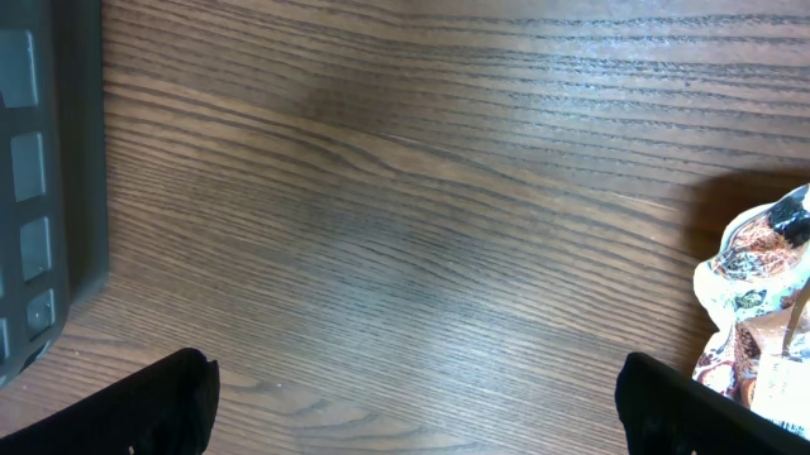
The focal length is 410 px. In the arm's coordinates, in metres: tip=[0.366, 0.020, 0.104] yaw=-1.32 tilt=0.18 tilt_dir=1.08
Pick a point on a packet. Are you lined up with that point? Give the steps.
Packet: at (752, 367)
Spot straight below the gripper: (436, 224)
Error right in the image: about 0.140 m
Error up in the image: about -0.050 m
Image right, in the arm's axes = (cos(yaw), sin(yaw)) = (cos(-1.32), sin(-1.32)) = (0.248, -0.969)
Image up, in the arm's axes = (-sin(yaw), cos(yaw)) = (0.969, 0.248)
Move = error right * image right + error up * image up = 0.140 * (0.248, -0.969) + (-0.050) * (0.969, 0.248) = (-0.014, -0.148) m
New position = tip + move = (0.366, 0.020) + (-0.014, -0.148) = (0.352, -0.128) m
Length of the move = sqrt((-0.014)^2 + (-0.148)^2) = 0.149 m
Lined up (within 0.02 m)? 0.149 >= 0.02, so no
